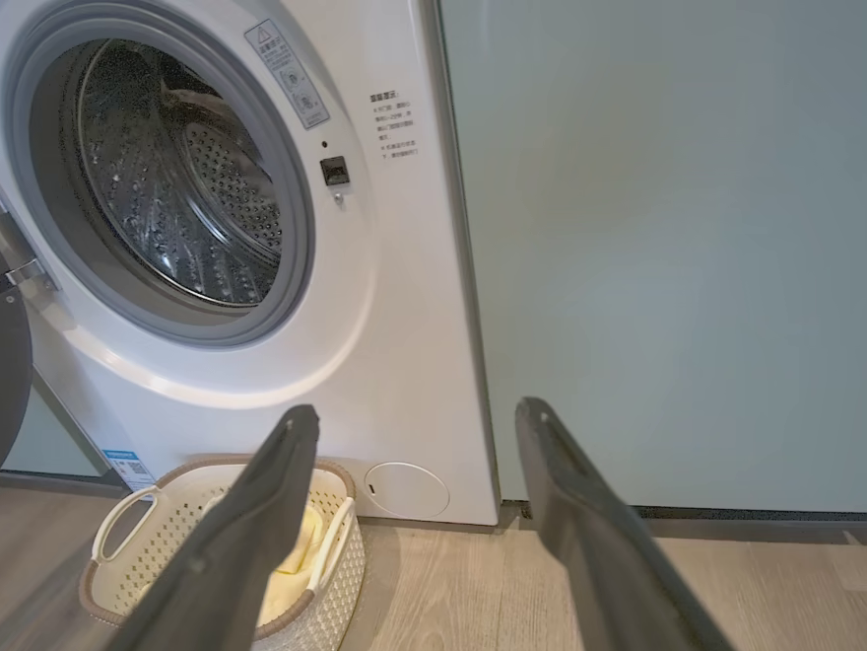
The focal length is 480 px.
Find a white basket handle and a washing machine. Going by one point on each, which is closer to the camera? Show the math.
White basket handle: at (326, 558), depth: about 46.0 cm
Washing machine: at (151, 213), depth: about 58.8 cm
Compare the depths: 46.0 < 58.8
Closer to the camera: white basket handle
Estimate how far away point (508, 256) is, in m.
0.397
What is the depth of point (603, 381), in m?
0.450
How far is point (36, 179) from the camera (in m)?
0.476
